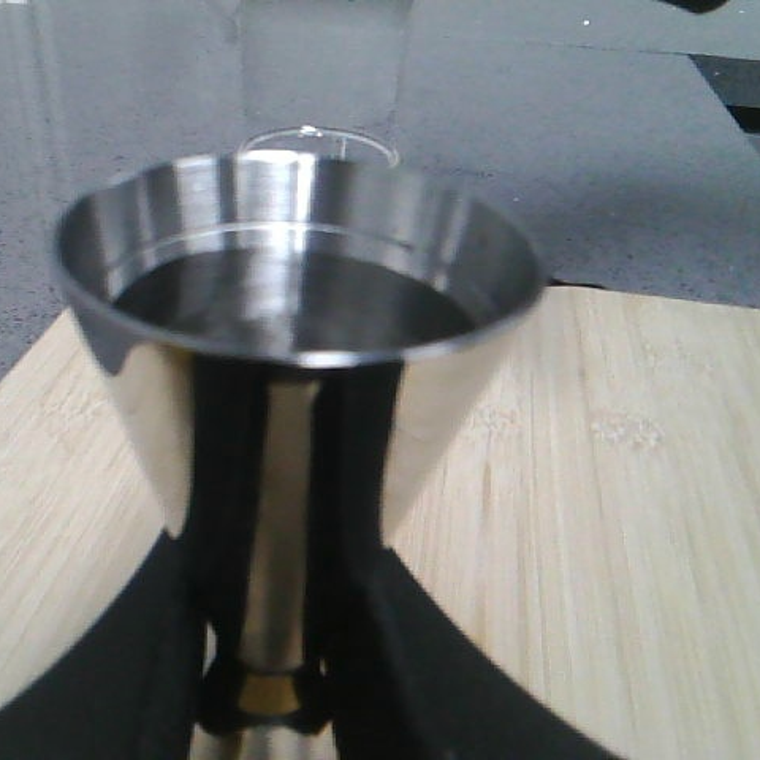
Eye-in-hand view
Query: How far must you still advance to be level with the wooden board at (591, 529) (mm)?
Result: ~73 mm
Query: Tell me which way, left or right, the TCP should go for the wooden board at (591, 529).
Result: right
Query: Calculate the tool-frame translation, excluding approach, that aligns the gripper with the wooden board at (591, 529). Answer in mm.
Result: right 83 mm, then down 42 mm
